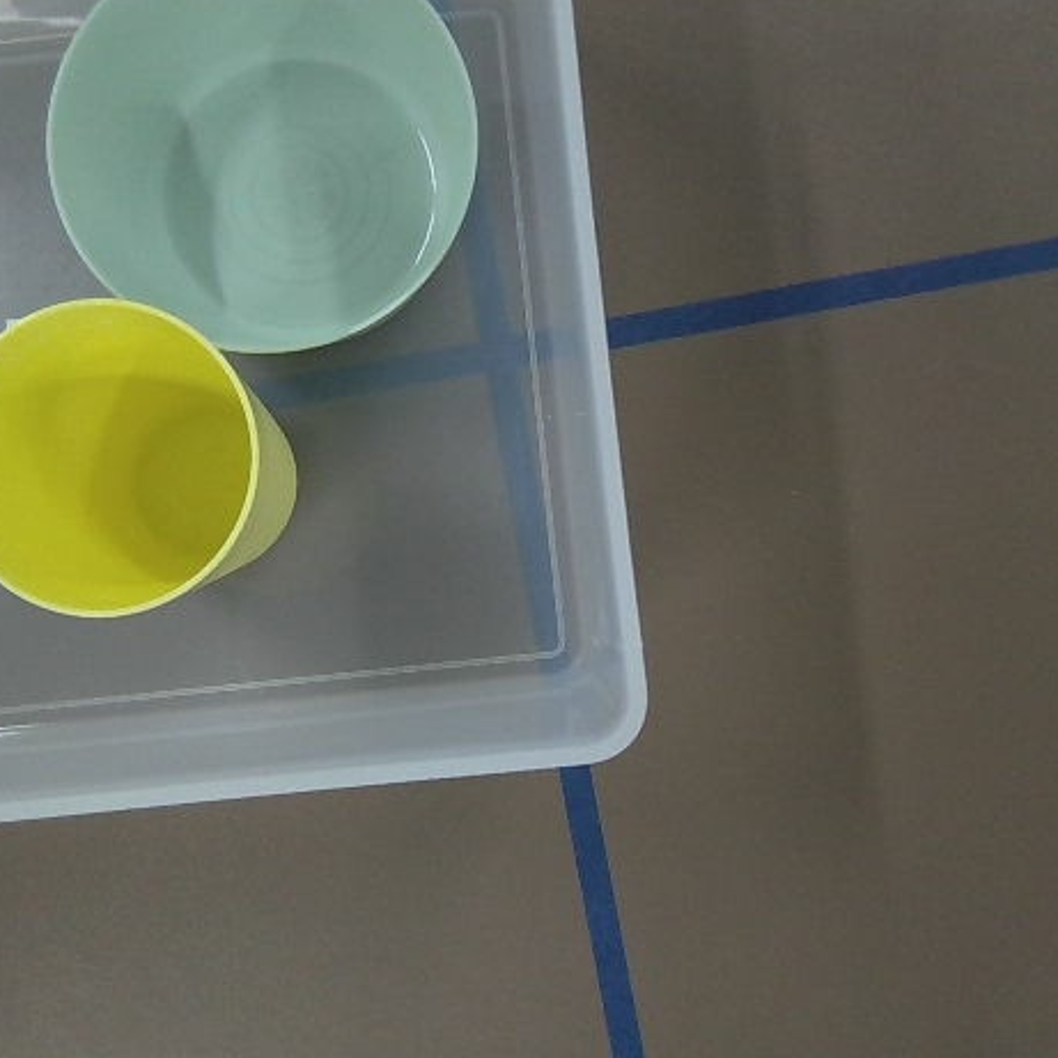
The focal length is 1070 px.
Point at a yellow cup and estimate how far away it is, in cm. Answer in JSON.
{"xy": [118, 473], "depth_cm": 32.4}
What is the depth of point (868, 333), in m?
0.340
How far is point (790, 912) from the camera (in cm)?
33.6
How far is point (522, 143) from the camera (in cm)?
33.8
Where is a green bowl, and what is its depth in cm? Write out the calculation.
Pixel: (265, 152)
Endpoints: (49, 173), (473, 173)
Apparent size = 473 − 49 = 424 px
Actual size ≈ 12.2 cm
Distance = focal length × actual size ÷ apparent size = 1070 × 12.2 ÷ 424 = 30.8 cm
